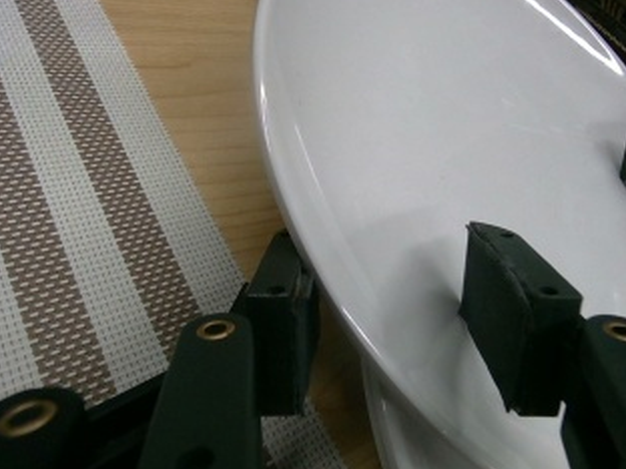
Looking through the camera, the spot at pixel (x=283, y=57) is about 9.9cm away.
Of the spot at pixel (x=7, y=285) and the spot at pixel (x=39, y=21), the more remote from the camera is the spot at pixel (x=39, y=21).
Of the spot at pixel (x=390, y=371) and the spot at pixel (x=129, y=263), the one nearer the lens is the spot at pixel (x=390, y=371).
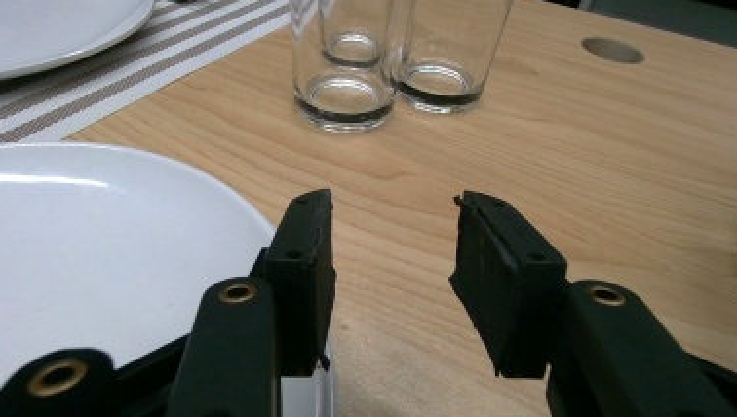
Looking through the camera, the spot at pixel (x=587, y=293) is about 6.9cm away.
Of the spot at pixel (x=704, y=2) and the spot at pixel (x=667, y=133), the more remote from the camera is the spot at pixel (x=704, y=2).
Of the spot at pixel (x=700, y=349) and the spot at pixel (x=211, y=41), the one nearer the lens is the spot at pixel (x=700, y=349).
